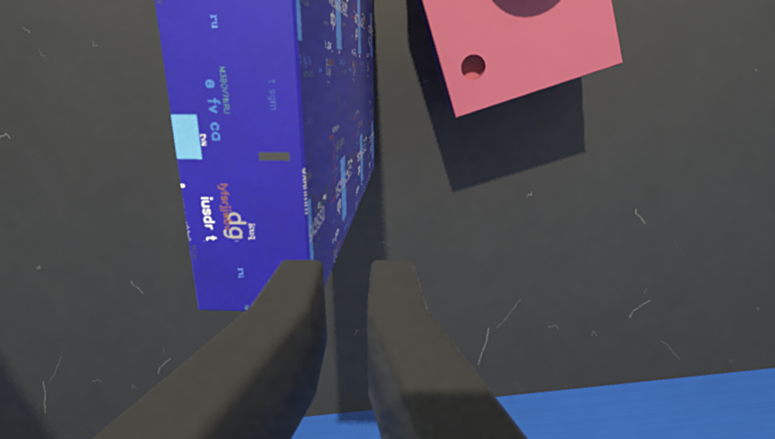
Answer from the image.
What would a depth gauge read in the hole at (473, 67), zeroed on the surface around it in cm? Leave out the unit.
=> 1.0
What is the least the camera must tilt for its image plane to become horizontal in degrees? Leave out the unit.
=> 18
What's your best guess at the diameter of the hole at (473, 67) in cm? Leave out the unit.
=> 1.3
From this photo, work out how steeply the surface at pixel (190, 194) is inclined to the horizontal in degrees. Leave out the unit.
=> 0
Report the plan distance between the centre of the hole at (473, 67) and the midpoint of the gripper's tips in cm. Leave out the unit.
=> 6.9
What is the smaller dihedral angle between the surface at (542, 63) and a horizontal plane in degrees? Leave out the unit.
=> 0
